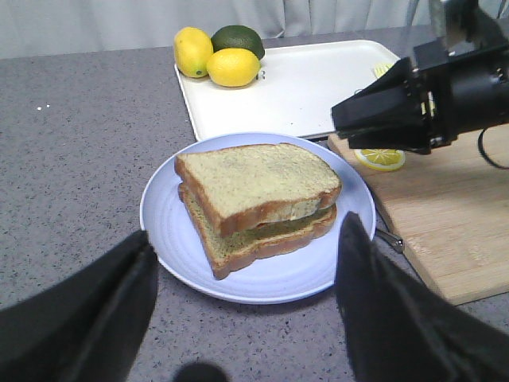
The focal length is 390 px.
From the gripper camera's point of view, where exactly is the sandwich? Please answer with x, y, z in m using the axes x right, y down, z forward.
(0.003, 0.024, 0.333)
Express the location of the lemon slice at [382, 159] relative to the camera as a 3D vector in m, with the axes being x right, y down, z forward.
(0.147, -0.016, 0.450)
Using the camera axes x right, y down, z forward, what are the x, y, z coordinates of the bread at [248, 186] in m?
(-0.006, 0.012, 0.348)
